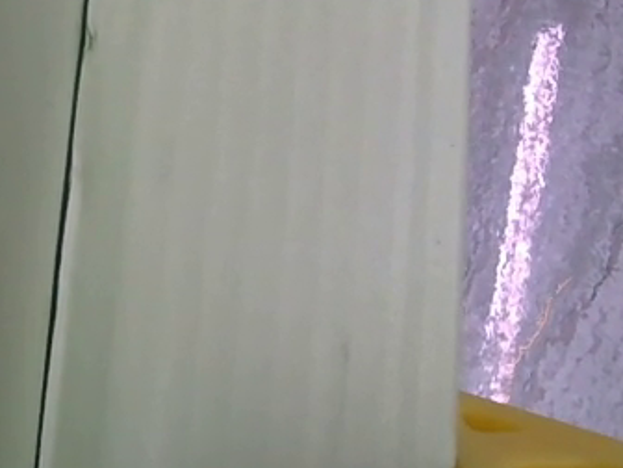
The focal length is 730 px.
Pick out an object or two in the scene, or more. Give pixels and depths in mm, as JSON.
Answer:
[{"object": "box", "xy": [256, 169], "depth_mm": 66}]

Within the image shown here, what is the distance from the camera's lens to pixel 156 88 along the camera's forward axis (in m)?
0.063

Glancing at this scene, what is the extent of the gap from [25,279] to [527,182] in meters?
0.149

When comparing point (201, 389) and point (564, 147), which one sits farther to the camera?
point (564, 147)

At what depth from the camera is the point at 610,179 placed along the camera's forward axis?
190 mm

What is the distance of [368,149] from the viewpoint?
2.76 inches

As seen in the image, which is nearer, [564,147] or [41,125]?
[41,125]

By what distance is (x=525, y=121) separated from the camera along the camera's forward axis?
0.610 ft

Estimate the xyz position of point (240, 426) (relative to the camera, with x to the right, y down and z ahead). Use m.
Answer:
(-0.006, 0.016, 0.065)

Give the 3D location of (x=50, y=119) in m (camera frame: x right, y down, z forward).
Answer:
(-0.022, -0.010, 0.060)

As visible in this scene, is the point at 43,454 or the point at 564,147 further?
the point at 564,147

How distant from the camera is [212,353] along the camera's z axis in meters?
0.064

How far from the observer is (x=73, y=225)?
2.37 inches

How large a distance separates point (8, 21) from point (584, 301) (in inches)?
6.32

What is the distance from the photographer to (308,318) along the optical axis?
0.067 meters

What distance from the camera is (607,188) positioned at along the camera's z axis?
18.9 cm

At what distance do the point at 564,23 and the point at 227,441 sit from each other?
0.526ft
